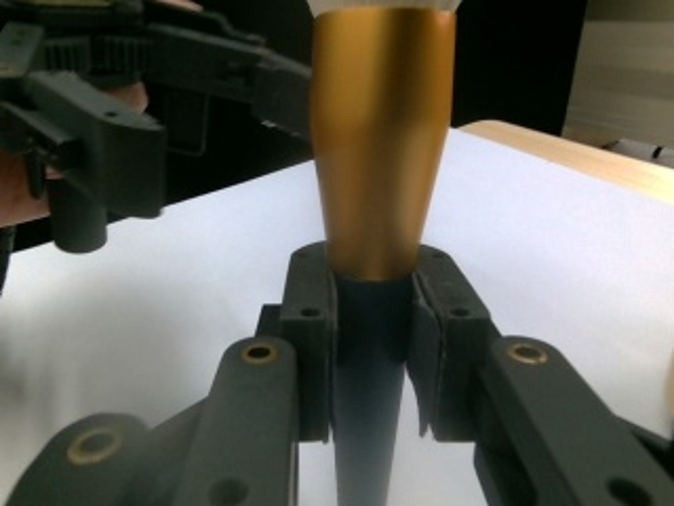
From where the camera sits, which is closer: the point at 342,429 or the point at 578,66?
the point at 342,429

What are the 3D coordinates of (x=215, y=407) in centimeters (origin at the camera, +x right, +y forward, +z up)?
(-1.5, 5.7, -1.9)

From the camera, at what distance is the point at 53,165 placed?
0.358 ft

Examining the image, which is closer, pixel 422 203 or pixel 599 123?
pixel 422 203

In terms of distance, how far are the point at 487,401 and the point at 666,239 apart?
12.45 inches

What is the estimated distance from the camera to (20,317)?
1.121 feet

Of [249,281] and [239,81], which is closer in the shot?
[239,81]

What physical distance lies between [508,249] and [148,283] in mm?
278

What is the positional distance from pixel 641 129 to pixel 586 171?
1.206 meters

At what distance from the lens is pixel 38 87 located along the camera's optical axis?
0.345ft

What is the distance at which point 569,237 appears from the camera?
0.334 m

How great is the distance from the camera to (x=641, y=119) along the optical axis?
1393 millimetres

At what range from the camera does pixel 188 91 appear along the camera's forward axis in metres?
0.180

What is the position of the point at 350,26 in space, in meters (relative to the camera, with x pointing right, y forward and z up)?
(0.002, 0.066, 0.033)

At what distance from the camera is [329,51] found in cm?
7.1

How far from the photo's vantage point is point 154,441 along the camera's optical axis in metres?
0.058

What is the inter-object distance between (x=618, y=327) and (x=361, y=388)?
22.2 centimetres

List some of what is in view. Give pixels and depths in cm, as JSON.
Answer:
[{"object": "gold ferrule", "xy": [378, 148], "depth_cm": 7.3}]
